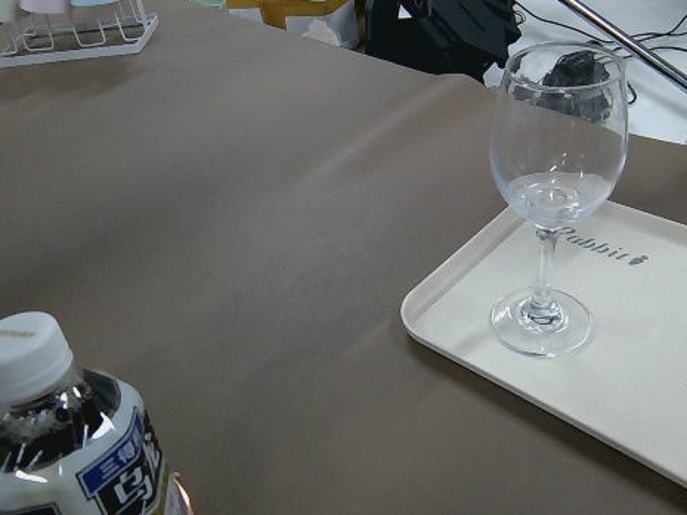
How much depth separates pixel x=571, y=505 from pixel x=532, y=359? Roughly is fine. 8 centimetres
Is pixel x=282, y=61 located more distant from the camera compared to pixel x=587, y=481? yes
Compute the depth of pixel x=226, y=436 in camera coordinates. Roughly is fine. 45 centimetres
